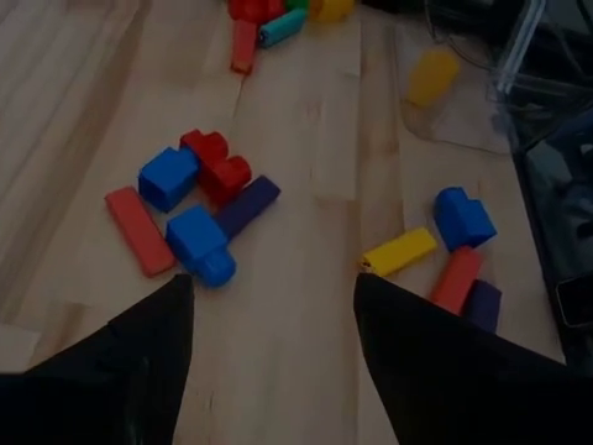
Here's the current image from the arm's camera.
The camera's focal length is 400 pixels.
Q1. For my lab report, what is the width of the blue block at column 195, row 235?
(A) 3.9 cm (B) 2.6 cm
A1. A

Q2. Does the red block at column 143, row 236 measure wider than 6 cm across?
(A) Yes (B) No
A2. B

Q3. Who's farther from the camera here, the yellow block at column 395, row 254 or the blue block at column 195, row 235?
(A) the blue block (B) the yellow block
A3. B

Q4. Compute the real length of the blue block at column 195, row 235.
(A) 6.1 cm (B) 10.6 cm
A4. A

